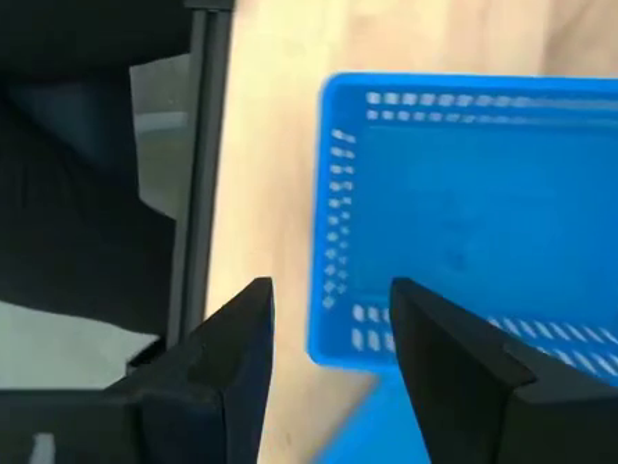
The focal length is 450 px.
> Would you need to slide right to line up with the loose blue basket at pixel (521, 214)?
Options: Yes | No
Yes
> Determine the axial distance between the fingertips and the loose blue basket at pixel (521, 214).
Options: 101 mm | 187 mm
101 mm
